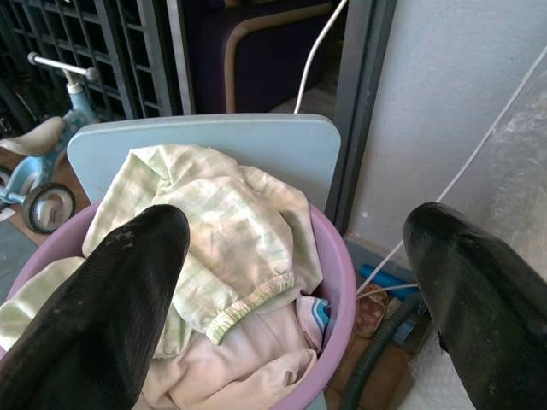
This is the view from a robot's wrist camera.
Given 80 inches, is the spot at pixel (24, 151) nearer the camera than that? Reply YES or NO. YES
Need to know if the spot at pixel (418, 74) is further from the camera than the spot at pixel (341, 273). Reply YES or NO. YES
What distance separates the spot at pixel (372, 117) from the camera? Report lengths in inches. 33.1 inches
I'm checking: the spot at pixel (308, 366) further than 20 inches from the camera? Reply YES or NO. NO
